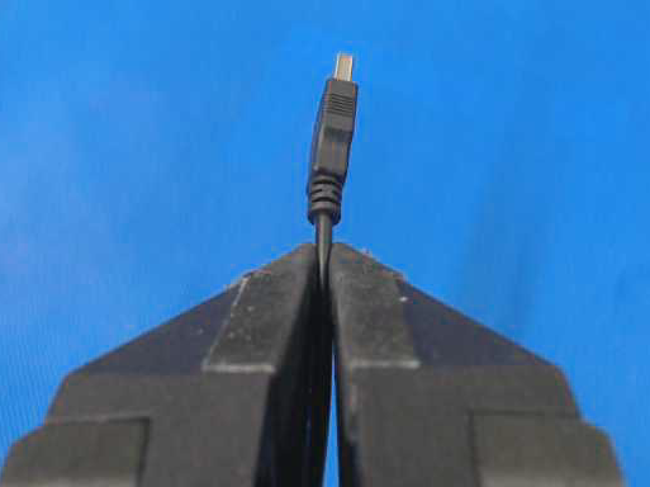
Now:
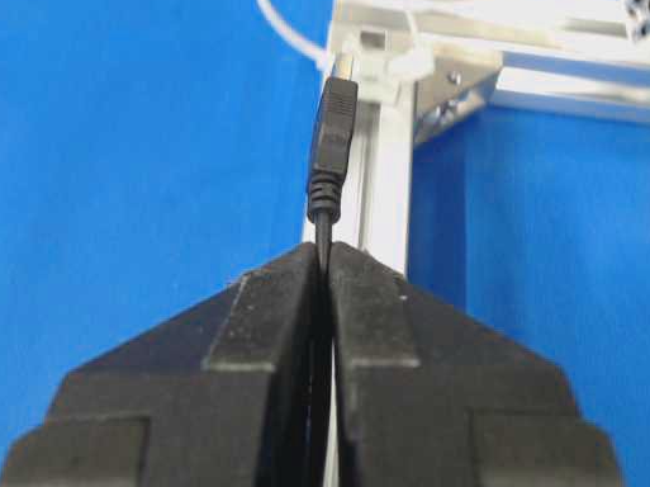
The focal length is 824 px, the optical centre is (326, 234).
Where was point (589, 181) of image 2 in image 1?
out of view
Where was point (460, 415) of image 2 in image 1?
on the gripper
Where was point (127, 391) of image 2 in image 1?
on the gripper
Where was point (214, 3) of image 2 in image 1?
out of view
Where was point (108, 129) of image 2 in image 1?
[564, 194]
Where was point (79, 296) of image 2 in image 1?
hidden
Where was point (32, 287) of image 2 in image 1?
hidden
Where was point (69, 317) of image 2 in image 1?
hidden
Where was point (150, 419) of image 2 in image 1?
on the gripper
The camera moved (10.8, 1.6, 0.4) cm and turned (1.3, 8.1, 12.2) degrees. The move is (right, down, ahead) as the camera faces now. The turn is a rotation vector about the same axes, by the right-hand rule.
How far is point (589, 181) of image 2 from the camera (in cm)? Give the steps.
Same point in image 1: out of view, so can't triangulate
Estimated depth ~ 27.9 cm
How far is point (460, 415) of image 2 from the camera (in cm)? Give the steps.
Same point in image 1: it moves with the camera, so can't triangulate
Estimated depth ~ 7.5 cm
